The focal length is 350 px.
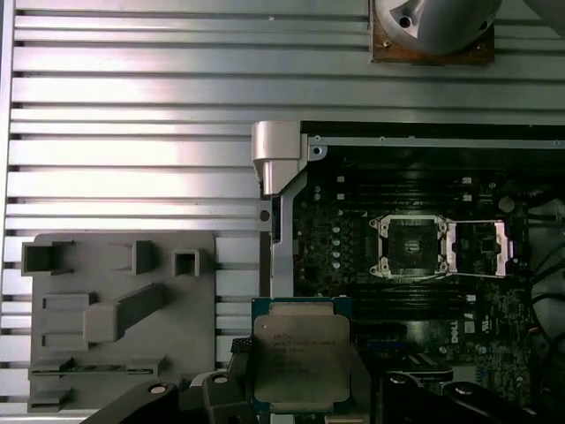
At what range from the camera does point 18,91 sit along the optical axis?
1.430 ft

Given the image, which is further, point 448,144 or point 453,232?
point 453,232

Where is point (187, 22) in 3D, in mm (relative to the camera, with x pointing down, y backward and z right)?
(-248, -446, -120)

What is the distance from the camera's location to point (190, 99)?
44.0cm

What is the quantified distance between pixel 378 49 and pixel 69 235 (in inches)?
17.59

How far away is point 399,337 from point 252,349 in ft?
1.02

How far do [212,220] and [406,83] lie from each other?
0.990ft

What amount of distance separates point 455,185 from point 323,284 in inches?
7.66

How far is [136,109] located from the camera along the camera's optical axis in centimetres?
43.8

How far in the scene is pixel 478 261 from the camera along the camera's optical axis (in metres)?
0.41

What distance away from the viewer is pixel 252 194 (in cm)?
43.4

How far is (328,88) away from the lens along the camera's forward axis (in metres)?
0.44

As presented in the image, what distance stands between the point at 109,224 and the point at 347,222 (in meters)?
0.29

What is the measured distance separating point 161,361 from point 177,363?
0.02 m

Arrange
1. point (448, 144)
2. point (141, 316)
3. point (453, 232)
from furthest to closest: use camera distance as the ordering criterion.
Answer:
point (453, 232) > point (141, 316) > point (448, 144)

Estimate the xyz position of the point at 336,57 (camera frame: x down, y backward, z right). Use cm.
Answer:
(-20.2, -44.7, 7.2)

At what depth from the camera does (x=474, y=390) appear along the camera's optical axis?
0.343ft

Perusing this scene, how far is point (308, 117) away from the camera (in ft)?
1.45

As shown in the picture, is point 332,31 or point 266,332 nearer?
point 266,332

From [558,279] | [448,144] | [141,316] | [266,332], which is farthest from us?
[558,279]

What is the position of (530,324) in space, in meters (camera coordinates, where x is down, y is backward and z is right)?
(0.129, -0.411, 0.296)

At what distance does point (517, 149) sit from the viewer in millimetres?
277

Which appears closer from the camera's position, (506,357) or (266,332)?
(266,332)
